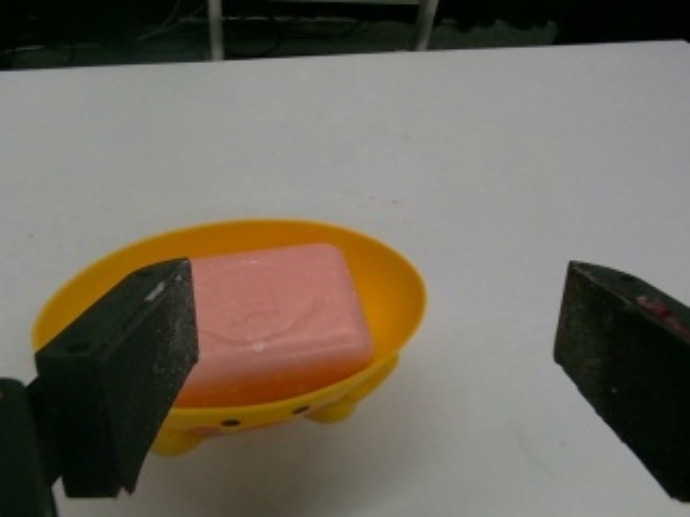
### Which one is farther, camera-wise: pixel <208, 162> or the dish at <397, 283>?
Pixel <208, 162>

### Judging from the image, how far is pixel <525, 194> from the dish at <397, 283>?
169 mm

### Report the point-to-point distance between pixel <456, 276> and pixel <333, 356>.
120 mm

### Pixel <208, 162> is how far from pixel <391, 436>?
190 mm

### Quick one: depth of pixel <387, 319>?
177 mm

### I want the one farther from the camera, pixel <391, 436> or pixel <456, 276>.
Pixel <456, 276>

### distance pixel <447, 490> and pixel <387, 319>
70 mm

